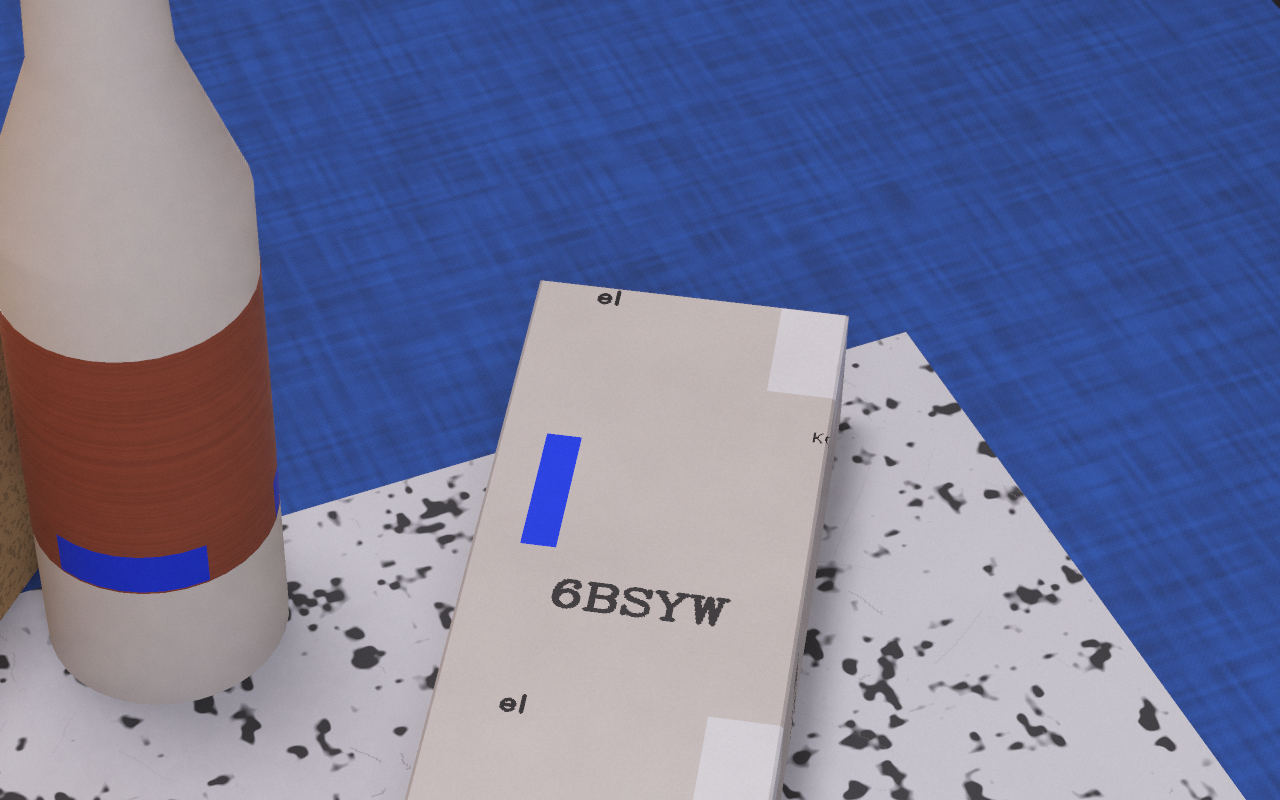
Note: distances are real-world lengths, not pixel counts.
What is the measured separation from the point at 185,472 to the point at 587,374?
12.5cm

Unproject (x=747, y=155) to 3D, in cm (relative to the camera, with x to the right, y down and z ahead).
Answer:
(3.1, -7.1, 95.8)

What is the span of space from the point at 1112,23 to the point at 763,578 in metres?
0.29

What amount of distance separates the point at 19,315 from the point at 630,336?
0.18 m

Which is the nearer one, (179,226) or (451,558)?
(179,226)

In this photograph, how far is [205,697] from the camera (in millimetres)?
805

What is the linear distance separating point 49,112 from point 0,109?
0.28 m

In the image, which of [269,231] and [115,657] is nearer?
[115,657]

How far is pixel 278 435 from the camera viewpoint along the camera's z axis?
0.87 meters

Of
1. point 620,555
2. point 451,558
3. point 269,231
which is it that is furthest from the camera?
point 269,231

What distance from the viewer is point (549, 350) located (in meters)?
0.84

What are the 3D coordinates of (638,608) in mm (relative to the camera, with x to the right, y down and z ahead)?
(0, 49, 777)

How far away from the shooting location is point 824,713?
31.70 inches

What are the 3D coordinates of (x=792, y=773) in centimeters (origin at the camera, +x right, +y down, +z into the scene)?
(3.7, 9.0, 79.1)

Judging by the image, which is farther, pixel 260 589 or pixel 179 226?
pixel 260 589

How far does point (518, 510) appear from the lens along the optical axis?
2.623 ft

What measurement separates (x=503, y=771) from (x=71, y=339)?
0.14 m

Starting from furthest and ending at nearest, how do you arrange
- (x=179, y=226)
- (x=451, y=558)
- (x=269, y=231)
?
(x=269, y=231) → (x=451, y=558) → (x=179, y=226)

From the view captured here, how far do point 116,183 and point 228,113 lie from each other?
272 mm

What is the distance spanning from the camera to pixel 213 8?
1.00 metres

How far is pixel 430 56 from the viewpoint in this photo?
3.244 ft

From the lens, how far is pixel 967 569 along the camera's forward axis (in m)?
0.84

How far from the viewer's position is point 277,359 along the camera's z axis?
89.3 cm
